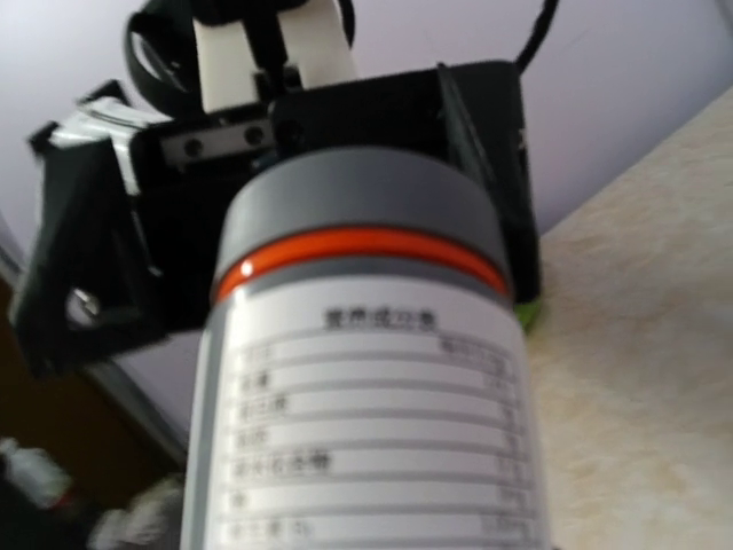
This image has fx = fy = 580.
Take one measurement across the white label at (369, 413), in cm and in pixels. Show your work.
Physical size ~ 4.1 cm
Endpoints: (217, 413), (531, 413)
Size in the image = 531 - 217 = 314 px
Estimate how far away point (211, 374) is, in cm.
7.6
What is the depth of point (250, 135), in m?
0.18
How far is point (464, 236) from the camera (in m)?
0.08
